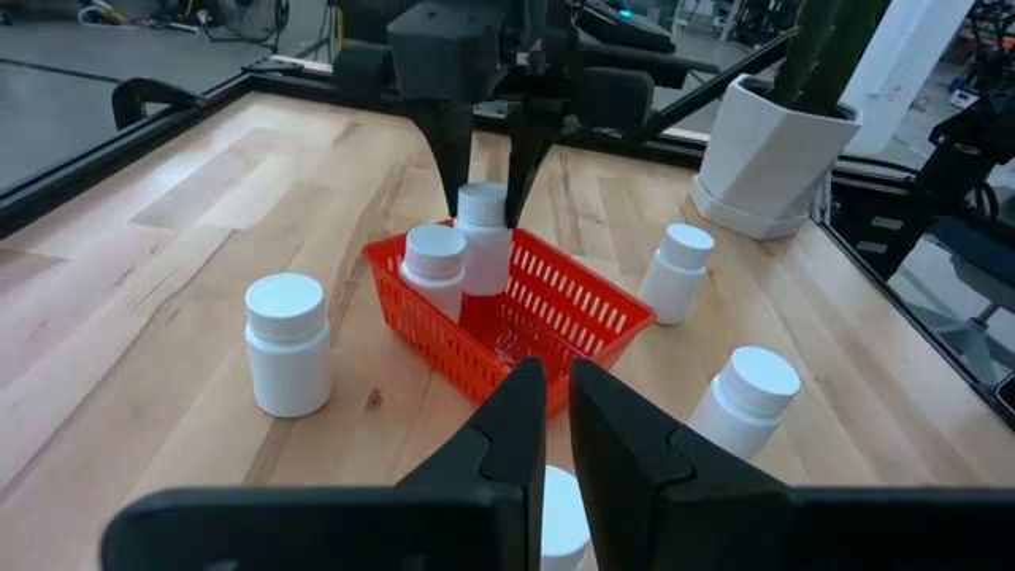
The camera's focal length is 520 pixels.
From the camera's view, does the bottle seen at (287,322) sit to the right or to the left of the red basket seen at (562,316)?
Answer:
Left
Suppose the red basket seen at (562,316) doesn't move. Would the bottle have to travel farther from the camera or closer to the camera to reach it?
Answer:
Farther
